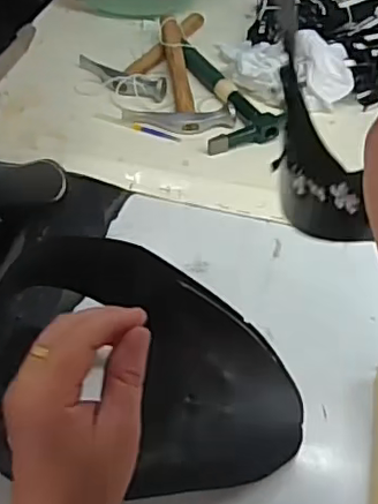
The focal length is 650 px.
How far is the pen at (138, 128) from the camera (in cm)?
84.6
